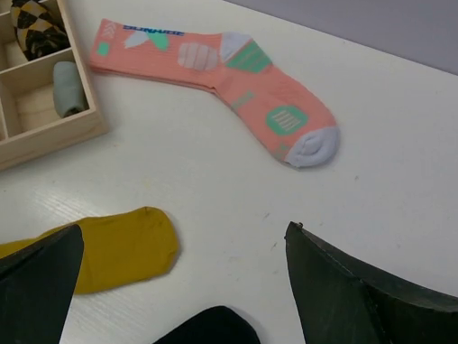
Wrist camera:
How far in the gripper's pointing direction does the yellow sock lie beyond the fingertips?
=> Roughly 12.5 cm ahead of the tips.
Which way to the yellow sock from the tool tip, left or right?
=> Hmm, left.
